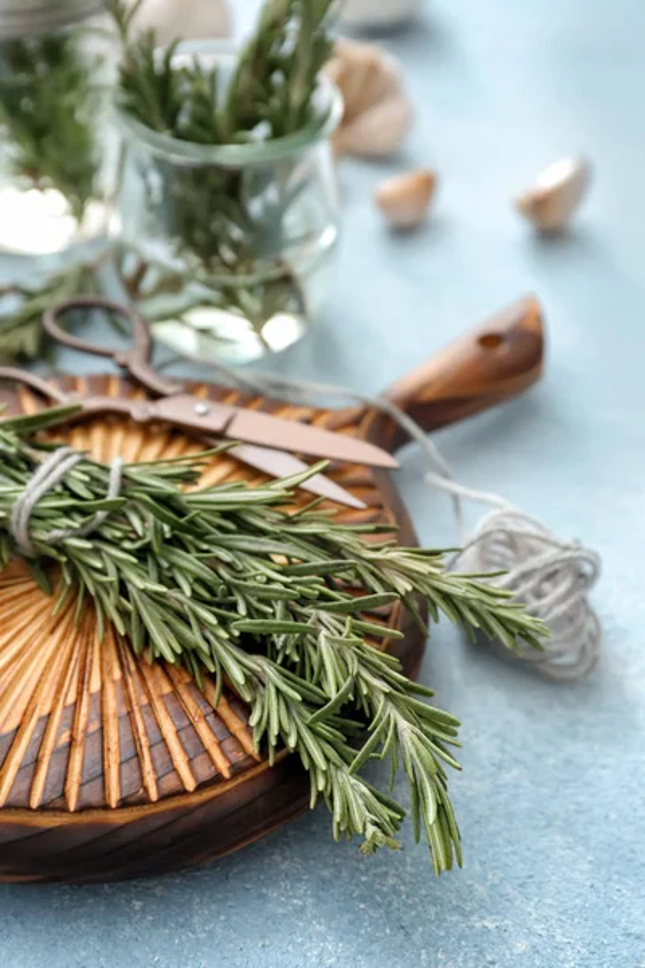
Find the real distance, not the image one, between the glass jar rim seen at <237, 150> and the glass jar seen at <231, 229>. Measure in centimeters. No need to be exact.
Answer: approximately 3 centimeters
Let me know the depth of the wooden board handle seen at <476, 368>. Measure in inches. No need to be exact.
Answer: approximately 26 inches
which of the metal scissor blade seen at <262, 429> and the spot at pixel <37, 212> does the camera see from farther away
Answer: the spot at pixel <37, 212>
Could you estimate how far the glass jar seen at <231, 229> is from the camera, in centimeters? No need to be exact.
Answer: approximately 67 centimeters
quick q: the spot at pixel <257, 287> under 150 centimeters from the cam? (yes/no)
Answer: yes
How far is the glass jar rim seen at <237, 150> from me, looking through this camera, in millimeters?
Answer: approximately 650 millimeters
